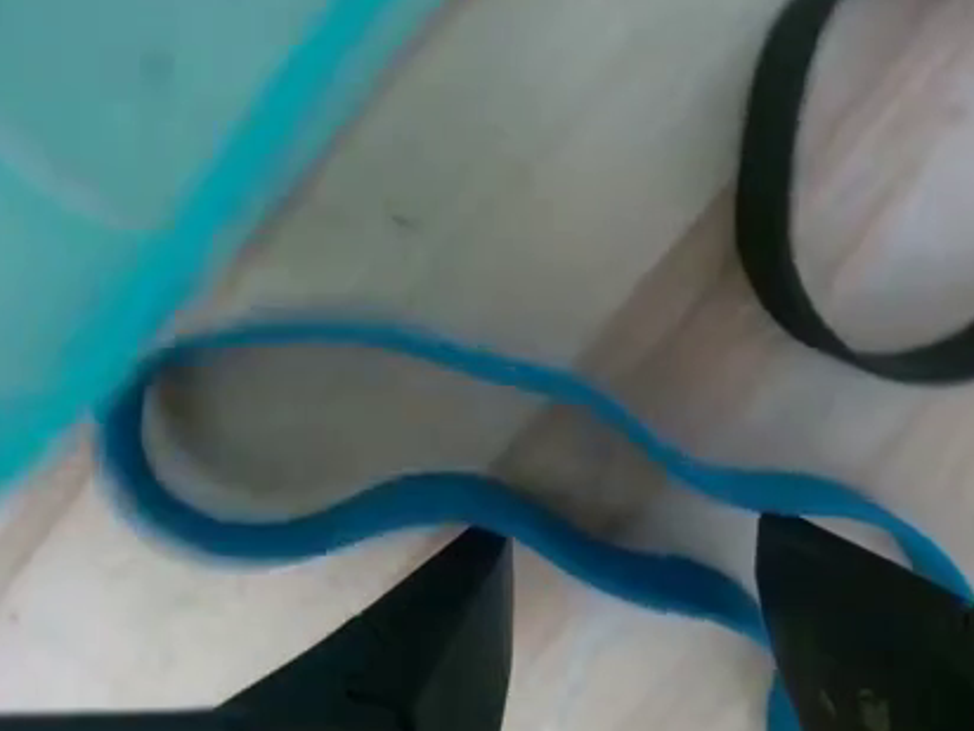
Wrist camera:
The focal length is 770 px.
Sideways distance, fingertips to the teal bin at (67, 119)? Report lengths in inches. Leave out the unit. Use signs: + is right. -2.7
